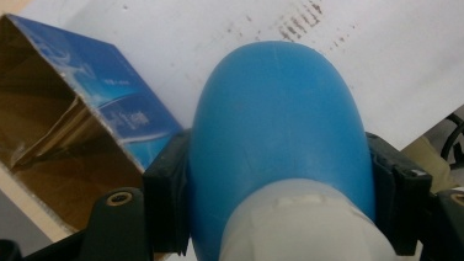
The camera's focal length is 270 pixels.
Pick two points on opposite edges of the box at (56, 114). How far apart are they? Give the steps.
Real size ≈ 19.2 cm
Opposite edges: (4, 166), (119, 52)
Apparent size = √((119 − 4)² + (166 − 52)²) = 162 px
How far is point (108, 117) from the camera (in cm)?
24.3
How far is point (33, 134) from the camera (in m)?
0.28
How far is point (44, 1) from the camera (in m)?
0.38
